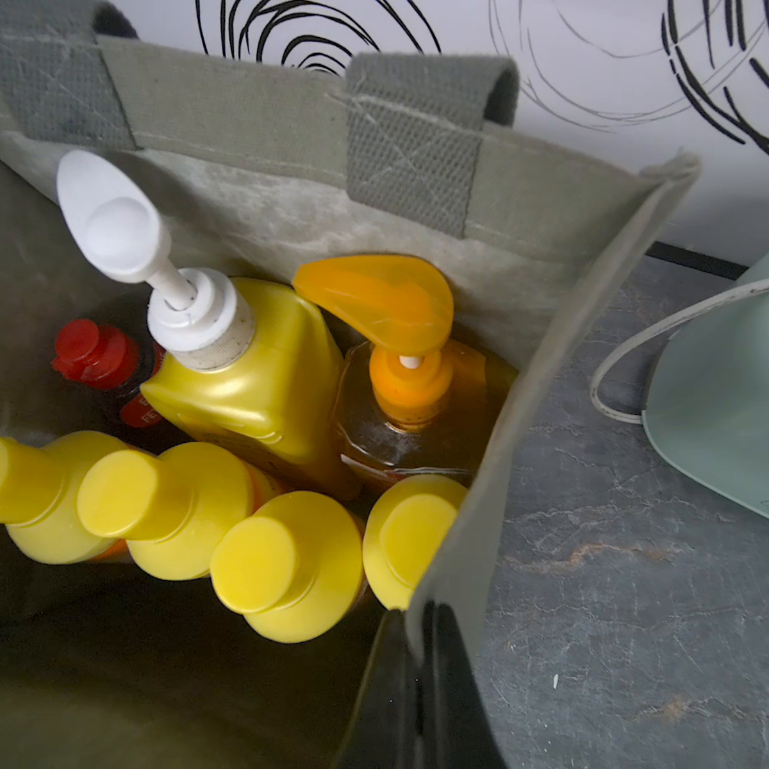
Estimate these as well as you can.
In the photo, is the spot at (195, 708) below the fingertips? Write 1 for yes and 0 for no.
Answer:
1
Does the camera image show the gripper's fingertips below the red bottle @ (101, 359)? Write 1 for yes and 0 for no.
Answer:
1
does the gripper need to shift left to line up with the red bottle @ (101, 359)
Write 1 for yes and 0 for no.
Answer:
1
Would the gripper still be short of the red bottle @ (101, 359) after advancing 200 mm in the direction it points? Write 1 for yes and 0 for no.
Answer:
0
